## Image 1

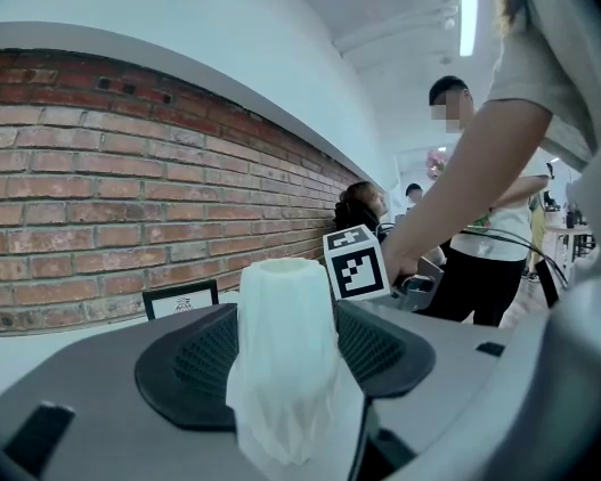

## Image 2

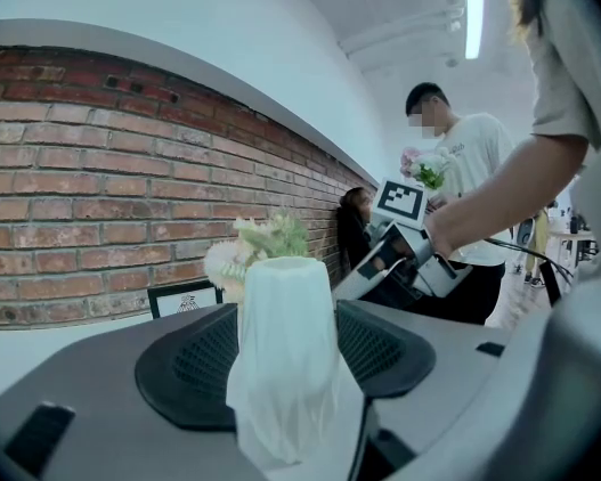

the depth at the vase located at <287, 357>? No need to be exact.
83 millimeters
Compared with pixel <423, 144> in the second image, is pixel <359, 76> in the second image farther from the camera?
nope
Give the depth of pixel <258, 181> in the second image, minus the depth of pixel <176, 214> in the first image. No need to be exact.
229 millimeters
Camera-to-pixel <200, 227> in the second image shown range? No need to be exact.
465 millimeters
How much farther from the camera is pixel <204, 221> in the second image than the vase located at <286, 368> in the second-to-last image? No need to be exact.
397 millimeters
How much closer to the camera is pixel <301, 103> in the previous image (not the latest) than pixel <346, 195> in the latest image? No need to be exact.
413 millimeters
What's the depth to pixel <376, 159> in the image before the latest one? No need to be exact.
2008 millimeters
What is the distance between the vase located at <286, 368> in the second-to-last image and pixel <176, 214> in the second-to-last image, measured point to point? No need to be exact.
490 millimeters
